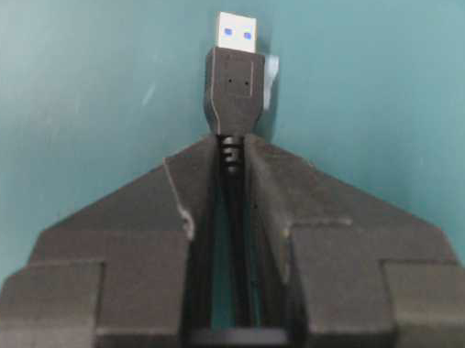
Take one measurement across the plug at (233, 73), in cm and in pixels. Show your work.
Real span ≈ 1.6 cm
Edges: (206, 73), (263, 75)
Span in pixels = sqrt((263 - 206)^2 + (75 - 73)^2) = 57 px
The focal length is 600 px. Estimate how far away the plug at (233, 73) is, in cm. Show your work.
Depth = focal length * real span / span in pixels = 600 * 1.6 / 57 = 16.8 cm
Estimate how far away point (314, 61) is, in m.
0.168
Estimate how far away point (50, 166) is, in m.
0.151
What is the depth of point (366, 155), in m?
0.161
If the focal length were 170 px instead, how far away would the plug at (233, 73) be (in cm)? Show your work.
Depth = focal length * real span / span in pixels = 170 * 1.6 / 57 = 4.8 cm
